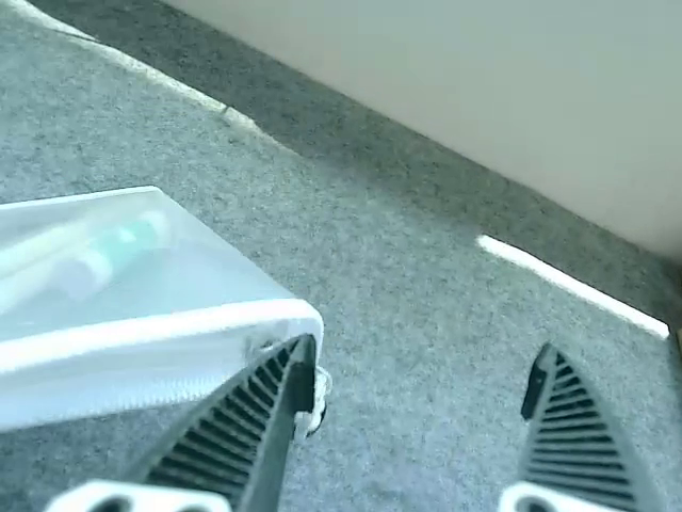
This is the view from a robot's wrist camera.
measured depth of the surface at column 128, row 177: 327 millimetres
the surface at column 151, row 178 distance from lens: 333 millimetres
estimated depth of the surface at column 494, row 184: 471 millimetres
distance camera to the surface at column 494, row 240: 421 millimetres
